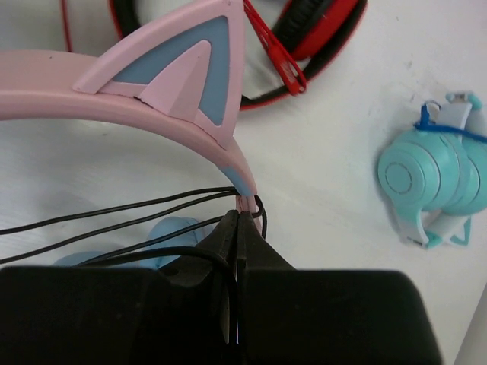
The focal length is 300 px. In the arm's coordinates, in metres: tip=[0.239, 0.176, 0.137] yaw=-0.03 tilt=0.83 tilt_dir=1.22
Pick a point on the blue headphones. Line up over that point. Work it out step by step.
Blue headphones: at (431, 170)
Going straight down, the gripper lands at: (198, 188)
Offset right in the image ~ 0.204 m
Offset up in the image ~ 0.017 m
Image right, in the arm's axes = (cos(yaw), sin(yaw)) = (cos(-0.03), sin(-0.03)) = (1.000, -0.030)
Image up, in the arm's axes = (-sin(yaw), cos(yaw)) = (0.030, 1.000)
Move = offset right * image right + offset up * image up = 0.204 * (1.000, -0.030) + 0.017 * (0.030, 1.000) = (0.205, 0.011) m
Target = tip + move = (0.239, 0.176) + (0.205, 0.011) = (0.444, 0.187) m
Distance to move = sqrt(0.205**2 + 0.011**2) = 0.205 m
Lined up to begin with (within 0.02 m)? 0.205 >= 0.02, so no
